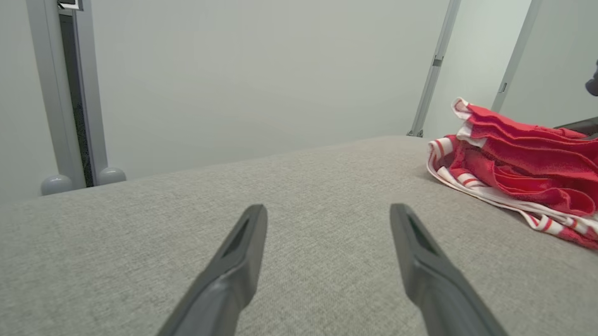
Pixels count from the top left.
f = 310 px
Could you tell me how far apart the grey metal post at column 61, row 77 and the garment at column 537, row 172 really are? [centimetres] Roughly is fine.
59cm
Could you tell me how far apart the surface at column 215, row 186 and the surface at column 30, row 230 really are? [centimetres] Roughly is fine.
11cm
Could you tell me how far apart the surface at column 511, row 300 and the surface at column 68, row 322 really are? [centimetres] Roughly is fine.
21cm
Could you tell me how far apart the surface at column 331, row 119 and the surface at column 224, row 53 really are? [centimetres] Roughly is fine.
34cm
